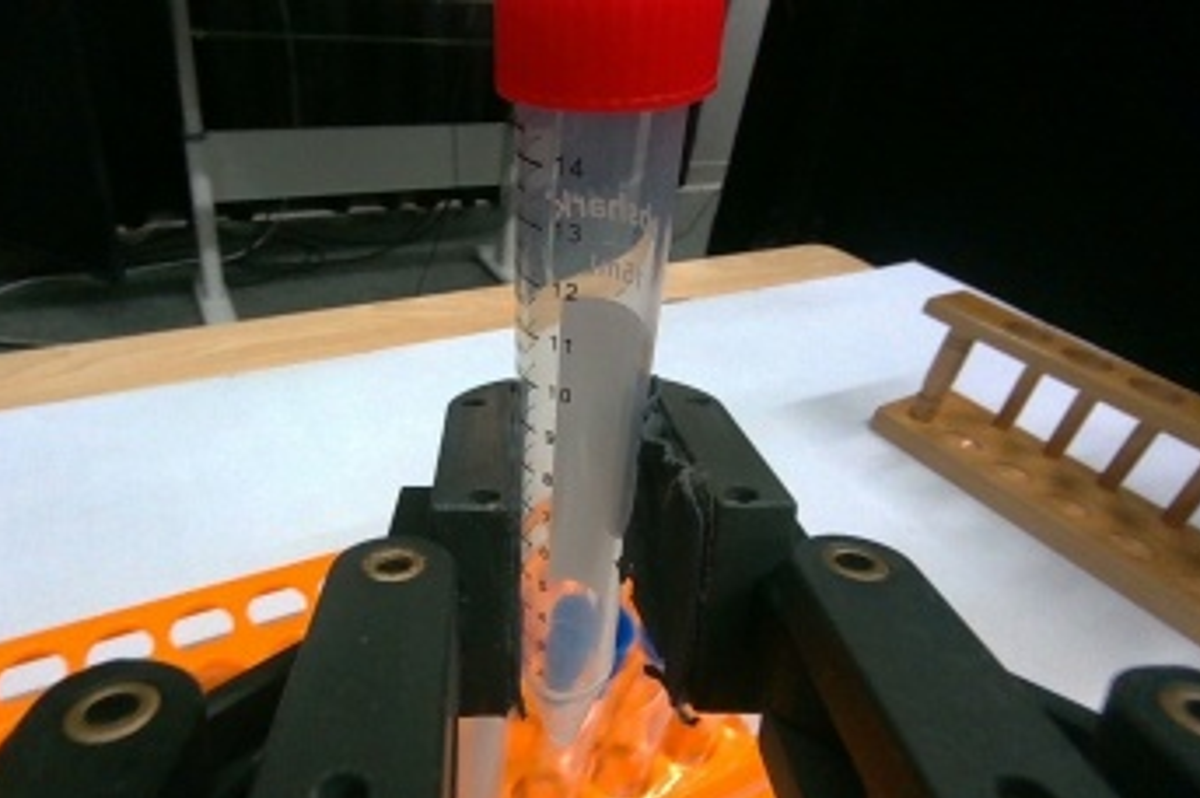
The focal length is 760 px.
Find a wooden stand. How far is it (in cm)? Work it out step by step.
Location: (1180, 572)
Edges: (1051, 543), (1157, 378)
Size in the image = sqrt((1157 - 1051)^2 + (543 - 378)^2) = 196 px
Physical size: about 8.9 cm
Distance from the camera = focal length * physical size / size in the image = 760 * 8.9 / 196 = 34.5 cm
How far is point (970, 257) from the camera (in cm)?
119.0
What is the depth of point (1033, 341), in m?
0.371
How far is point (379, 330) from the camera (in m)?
0.523
